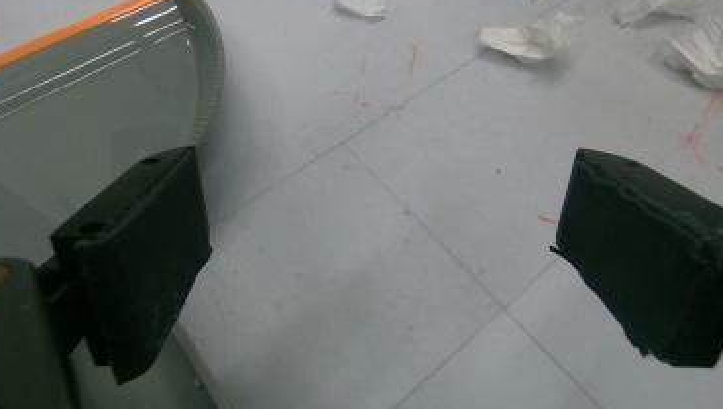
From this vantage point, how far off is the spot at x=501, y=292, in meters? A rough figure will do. Approx. 0.15 m
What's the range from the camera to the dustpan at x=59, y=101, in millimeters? Approx. 191 mm
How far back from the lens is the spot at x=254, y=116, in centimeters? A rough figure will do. Approx. 19 cm
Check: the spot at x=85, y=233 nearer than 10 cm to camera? Yes
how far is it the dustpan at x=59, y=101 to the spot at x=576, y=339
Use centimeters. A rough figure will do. Approx. 23 cm
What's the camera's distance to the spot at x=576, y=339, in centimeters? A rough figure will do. Approx. 14 cm
